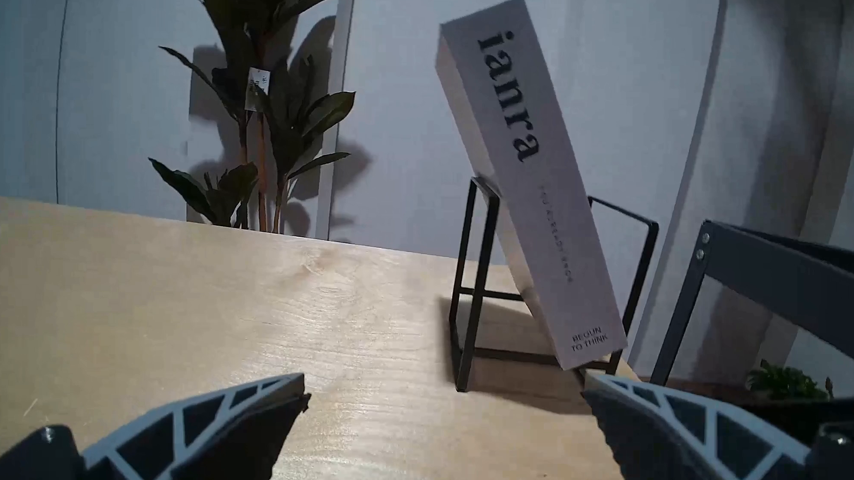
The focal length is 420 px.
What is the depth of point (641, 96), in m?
1.393
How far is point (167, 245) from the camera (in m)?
0.470
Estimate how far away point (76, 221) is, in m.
0.493
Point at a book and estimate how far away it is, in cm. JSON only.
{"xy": [493, 73], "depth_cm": 21.9}
